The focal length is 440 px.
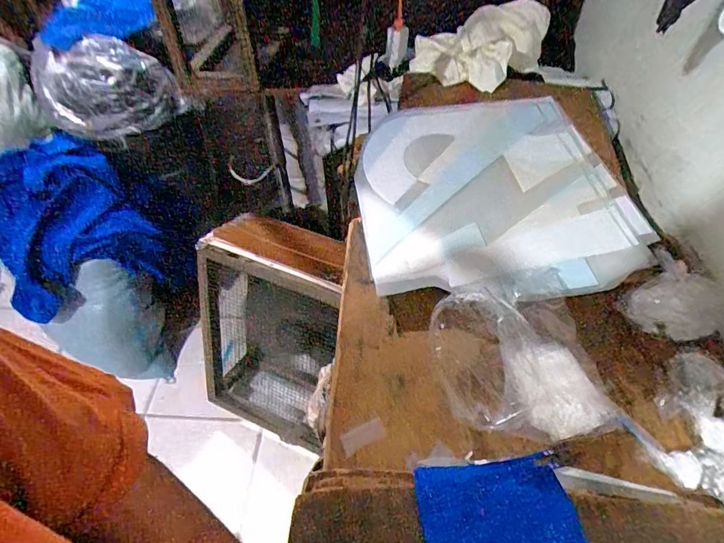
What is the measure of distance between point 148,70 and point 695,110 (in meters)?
1.30

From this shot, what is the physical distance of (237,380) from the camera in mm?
1434

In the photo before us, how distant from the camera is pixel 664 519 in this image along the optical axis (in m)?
0.51

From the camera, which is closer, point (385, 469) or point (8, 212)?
point (385, 469)

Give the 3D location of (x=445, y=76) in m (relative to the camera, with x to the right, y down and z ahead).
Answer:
(0.201, -0.469, 1.049)

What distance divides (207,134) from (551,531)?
4.607 feet

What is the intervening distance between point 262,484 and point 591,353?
3.632ft

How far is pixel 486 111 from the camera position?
0.98m

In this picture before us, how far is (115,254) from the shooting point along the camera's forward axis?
1.29 metres

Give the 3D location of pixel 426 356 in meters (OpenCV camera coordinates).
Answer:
(0.098, 0.128, 0.656)

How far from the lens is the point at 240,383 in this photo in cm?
144.0

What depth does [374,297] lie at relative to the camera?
0.71 metres

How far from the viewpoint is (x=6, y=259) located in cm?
129.2

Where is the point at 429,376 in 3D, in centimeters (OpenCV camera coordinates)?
(9.9, 15.5, 64.4)

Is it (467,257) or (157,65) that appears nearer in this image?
(467,257)

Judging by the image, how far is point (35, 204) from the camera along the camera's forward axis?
123.1 cm

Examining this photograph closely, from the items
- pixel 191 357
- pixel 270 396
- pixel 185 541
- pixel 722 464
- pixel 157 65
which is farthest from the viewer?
pixel 191 357

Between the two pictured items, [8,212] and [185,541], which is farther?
[8,212]

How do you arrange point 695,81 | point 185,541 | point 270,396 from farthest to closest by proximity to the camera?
point 270,396 > point 695,81 > point 185,541

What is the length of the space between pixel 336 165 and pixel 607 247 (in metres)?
0.68

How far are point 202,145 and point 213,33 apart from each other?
0.34m

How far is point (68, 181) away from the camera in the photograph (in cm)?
120.0

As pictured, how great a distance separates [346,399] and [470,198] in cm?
42.5
